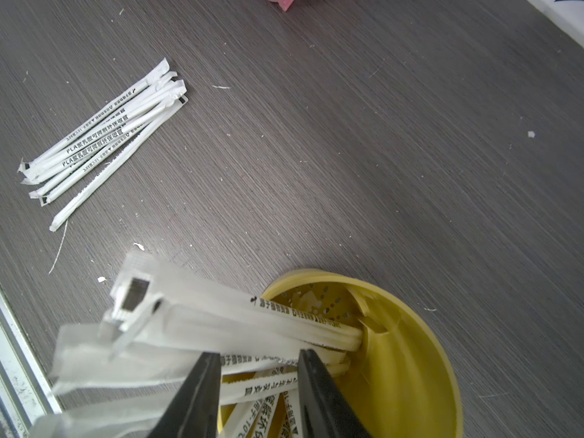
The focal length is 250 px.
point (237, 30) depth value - 31.3 centimetres
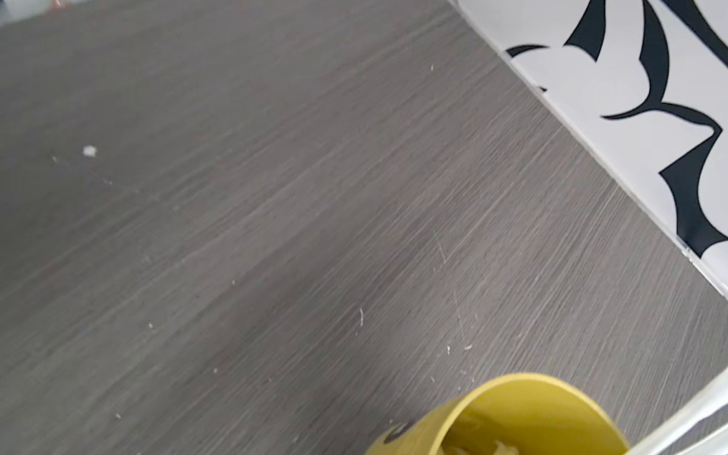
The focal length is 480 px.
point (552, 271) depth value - 43.2 centimetres
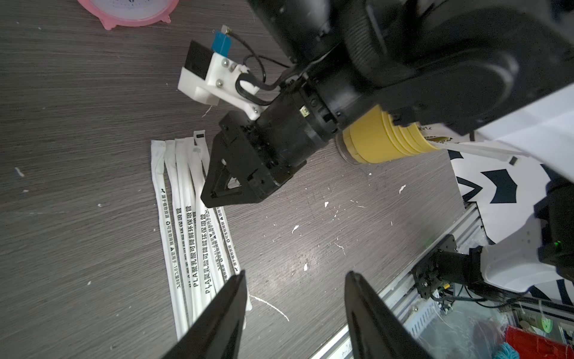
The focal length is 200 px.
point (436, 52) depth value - 9.7 centimetres
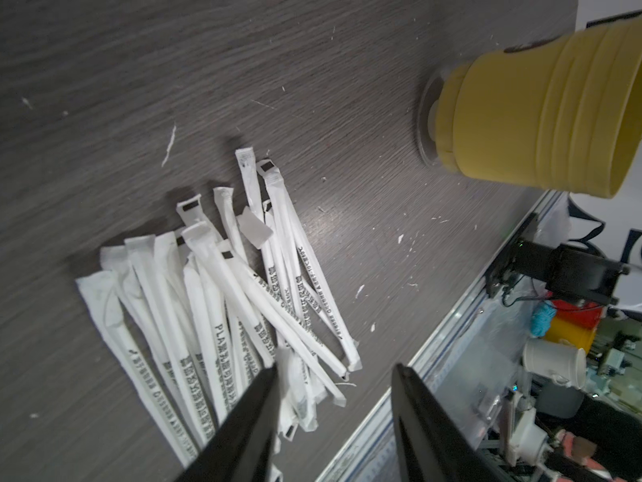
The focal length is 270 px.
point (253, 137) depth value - 18.3 centimetres
